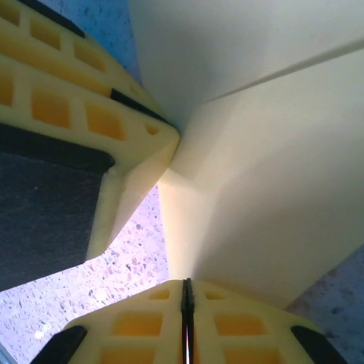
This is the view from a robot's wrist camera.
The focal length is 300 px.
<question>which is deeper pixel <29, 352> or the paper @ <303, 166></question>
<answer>pixel <29, 352></answer>
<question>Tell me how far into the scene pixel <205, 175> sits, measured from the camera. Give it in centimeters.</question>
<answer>8.6 centimeters</answer>
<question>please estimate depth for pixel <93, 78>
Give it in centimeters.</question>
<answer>7.4 centimeters</answer>
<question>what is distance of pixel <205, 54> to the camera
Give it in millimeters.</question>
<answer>80 millimeters</answer>
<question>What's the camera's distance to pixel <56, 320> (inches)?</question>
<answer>6.6 inches</answer>
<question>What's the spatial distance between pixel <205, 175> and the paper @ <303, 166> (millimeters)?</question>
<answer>27 millimeters</answer>
